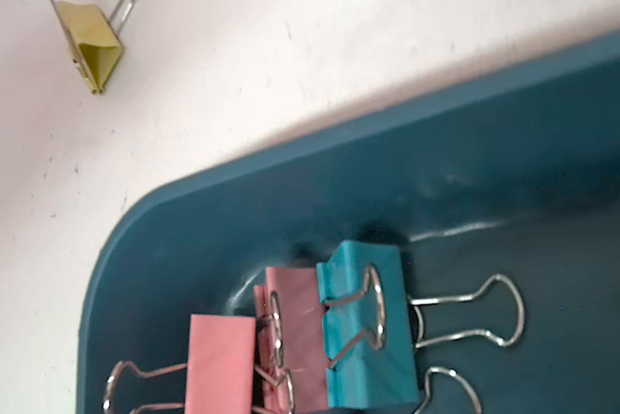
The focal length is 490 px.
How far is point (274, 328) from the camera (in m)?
0.184
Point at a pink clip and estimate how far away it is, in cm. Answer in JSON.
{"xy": [291, 354], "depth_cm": 17.9}
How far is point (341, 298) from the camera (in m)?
0.168
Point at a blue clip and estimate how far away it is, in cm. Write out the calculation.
Position in the image: (368, 344)
Edges: (323, 327), (408, 320)
Span in pixels = sqrt((408 - 323)^2 + (327 - 320)^2) = 85 px
Physical span ≈ 3.0 cm
Depth = focal length * physical span / span in pixels = 490 * 3.0 / 85 = 17.3 cm
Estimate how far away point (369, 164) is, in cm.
13.4
